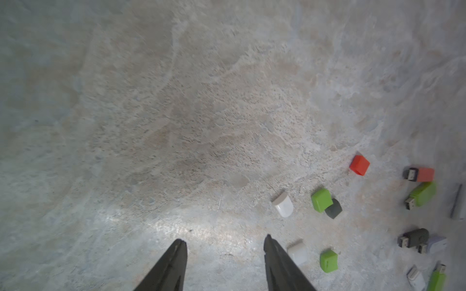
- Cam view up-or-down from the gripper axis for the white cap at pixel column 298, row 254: Down
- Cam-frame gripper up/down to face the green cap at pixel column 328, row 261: Down
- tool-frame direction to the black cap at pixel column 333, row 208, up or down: Down
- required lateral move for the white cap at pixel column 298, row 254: Right
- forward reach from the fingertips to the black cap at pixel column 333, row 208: 65 millimetres
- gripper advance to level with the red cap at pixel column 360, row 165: 86 millimetres
